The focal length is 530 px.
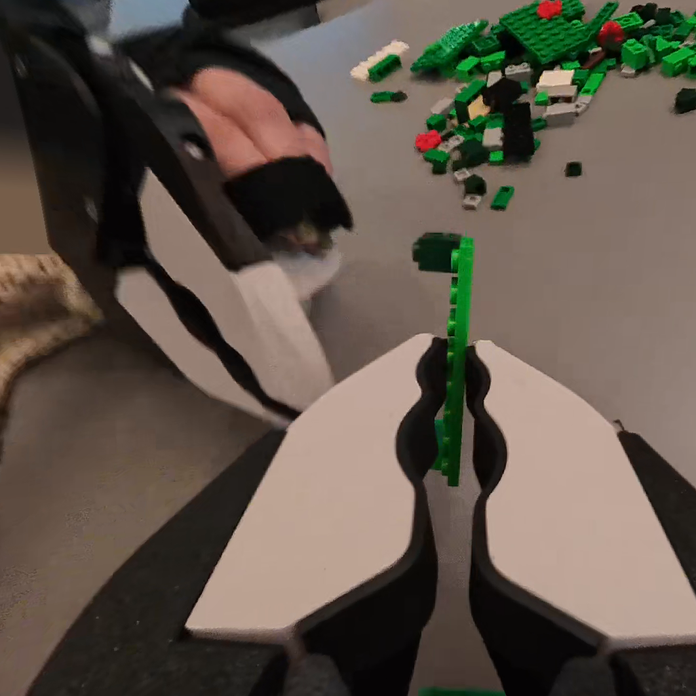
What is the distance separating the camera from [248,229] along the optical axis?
17.0 cm

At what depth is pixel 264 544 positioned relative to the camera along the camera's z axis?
7.6cm

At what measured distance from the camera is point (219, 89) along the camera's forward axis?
195mm

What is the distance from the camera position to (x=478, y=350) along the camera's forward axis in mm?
115

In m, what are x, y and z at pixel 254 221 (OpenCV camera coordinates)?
(-0.027, -0.040, 0.181)

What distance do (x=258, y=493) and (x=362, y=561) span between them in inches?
0.86

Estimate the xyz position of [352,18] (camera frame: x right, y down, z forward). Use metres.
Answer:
(0.011, -0.285, 0.490)

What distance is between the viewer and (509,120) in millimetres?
307

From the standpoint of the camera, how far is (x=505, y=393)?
10.0 centimetres

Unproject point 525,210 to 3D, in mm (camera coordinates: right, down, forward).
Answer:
(96, -72, 272)

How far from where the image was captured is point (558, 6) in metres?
0.341

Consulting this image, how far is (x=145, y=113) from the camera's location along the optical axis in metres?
0.165

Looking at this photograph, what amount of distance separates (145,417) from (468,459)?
0.161m

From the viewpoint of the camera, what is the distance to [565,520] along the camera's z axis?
2.80 inches
